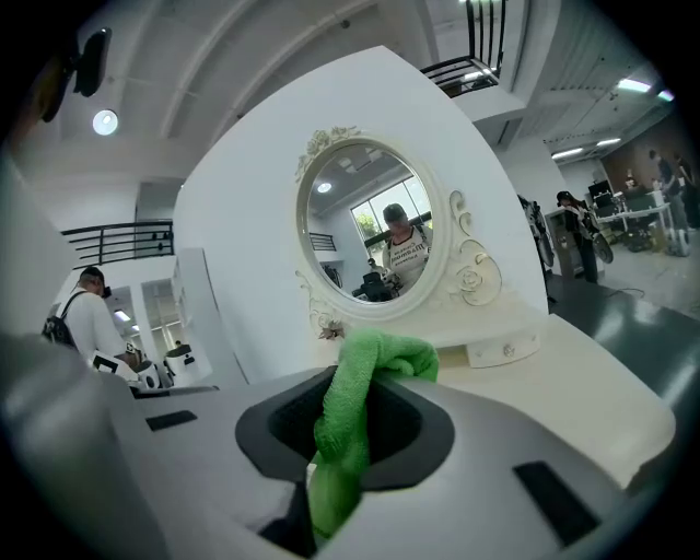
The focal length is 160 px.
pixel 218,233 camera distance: 103.9 cm
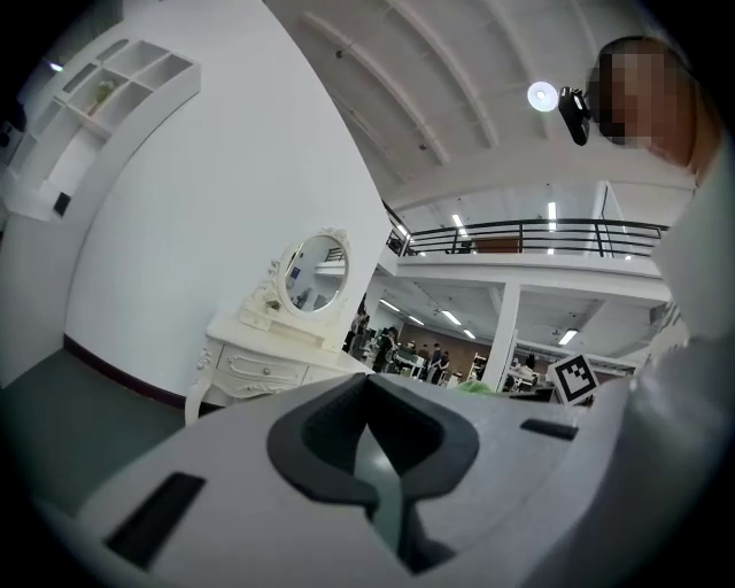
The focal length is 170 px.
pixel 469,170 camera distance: 355.5 cm
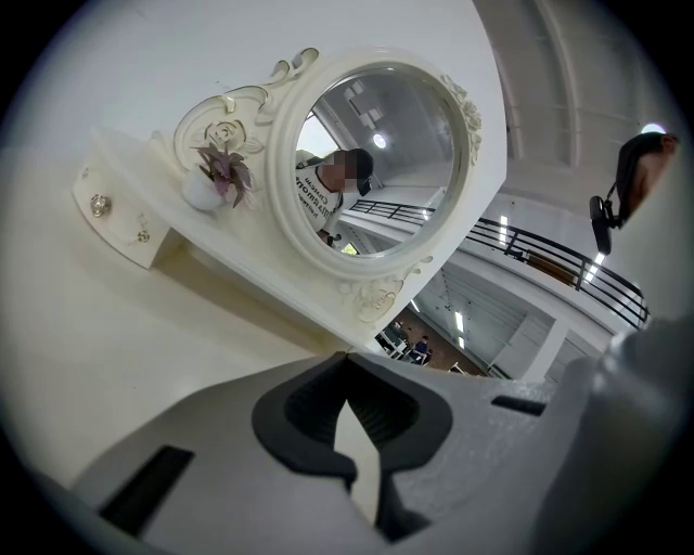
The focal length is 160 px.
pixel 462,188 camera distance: 43.9 cm
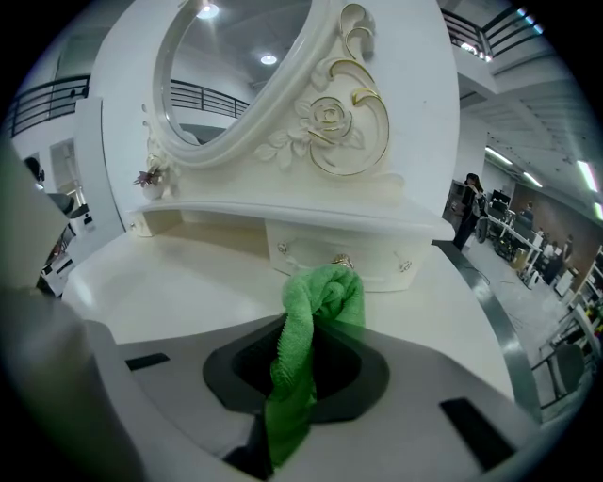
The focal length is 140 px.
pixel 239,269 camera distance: 18.4 cm
